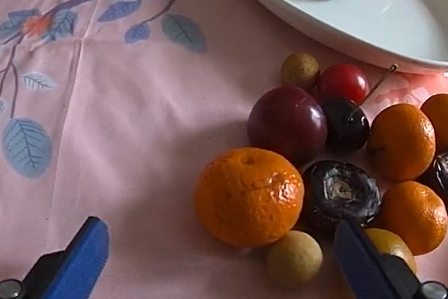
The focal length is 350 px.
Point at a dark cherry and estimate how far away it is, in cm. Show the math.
Position in the image: (346, 122)
Edges: (343, 97), (350, 152)
Size in pixels = sqrt((350 - 343)^2 + (152 - 97)^2) = 55 px
Actual size ≈ 2.9 cm
Depth = focal length * actual size / size in pixels = 350 * 2.9 / 55 = 18.5 cm
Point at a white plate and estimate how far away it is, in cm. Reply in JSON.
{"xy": [421, 25], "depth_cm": 27.4}
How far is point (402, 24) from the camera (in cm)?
26.8
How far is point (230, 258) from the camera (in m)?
0.143
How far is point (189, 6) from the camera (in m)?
0.249
